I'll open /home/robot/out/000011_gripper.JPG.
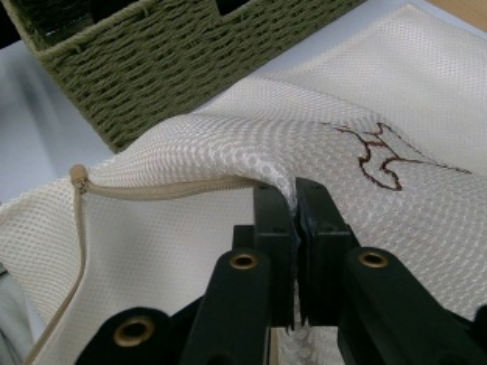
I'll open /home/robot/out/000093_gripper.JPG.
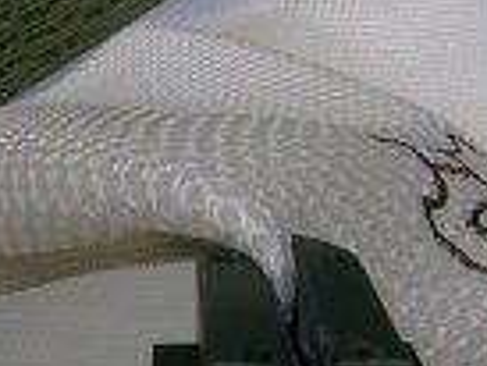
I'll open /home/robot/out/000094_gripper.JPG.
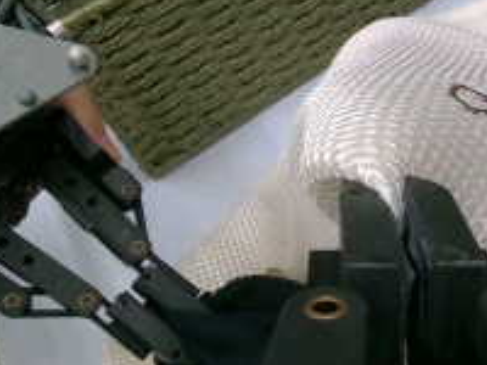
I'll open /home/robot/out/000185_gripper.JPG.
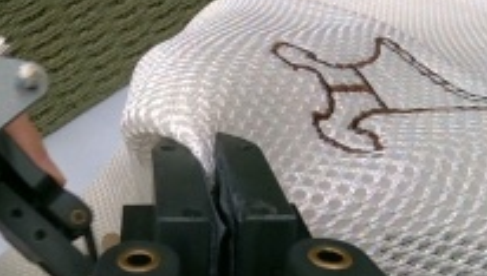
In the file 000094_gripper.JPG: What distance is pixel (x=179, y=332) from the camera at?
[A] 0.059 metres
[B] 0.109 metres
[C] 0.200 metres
[C] 0.200 metres
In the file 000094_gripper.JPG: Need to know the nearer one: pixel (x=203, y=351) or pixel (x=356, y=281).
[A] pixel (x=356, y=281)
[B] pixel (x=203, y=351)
[A] pixel (x=356, y=281)
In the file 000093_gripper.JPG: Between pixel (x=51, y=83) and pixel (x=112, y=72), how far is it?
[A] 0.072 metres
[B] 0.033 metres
[B] 0.033 metres
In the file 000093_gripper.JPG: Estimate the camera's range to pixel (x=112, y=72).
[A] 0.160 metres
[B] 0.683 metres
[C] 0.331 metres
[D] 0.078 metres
[C] 0.331 metres
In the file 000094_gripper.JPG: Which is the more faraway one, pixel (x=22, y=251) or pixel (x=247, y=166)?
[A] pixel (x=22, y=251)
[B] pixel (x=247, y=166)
[B] pixel (x=247, y=166)
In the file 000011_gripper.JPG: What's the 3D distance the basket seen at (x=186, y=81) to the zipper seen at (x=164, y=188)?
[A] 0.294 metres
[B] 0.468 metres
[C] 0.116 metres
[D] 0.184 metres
[D] 0.184 metres
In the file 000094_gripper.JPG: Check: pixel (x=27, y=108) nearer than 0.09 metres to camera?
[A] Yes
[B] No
[B] No
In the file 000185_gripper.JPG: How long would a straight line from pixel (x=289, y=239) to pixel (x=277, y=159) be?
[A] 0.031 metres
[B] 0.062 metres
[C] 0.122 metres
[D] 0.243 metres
[B] 0.062 metres
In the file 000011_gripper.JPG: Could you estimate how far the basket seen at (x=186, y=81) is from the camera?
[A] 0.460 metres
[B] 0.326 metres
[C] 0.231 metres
[B] 0.326 metres
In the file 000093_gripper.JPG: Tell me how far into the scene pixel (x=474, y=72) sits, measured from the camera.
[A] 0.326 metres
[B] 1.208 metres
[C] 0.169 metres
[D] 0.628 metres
[A] 0.326 metres
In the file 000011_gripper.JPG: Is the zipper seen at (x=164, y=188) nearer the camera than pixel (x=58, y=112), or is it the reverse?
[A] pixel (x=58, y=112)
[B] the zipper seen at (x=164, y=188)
[B] the zipper seen at (x=164, y=188)
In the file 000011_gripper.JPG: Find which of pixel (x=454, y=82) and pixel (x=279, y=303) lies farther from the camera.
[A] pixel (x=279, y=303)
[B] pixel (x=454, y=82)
[B] pixel (x=454, y=82)
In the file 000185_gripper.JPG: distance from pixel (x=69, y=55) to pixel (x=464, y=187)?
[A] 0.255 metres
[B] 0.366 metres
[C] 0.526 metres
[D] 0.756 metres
[A] 0.255 metres
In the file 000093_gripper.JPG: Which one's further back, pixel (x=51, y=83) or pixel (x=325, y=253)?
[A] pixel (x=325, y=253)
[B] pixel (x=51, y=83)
[B] pixel (x=51, y=83)
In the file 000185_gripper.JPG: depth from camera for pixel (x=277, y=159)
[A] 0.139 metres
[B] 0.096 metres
[A] 0.139 metres
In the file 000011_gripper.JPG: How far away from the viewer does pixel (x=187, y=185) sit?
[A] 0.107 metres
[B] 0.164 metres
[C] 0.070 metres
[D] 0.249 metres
[B] 0.164 metres
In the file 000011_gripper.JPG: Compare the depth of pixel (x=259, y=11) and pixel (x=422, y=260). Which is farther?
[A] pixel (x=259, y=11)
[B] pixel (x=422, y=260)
[A] pixel (x=259, y=11)
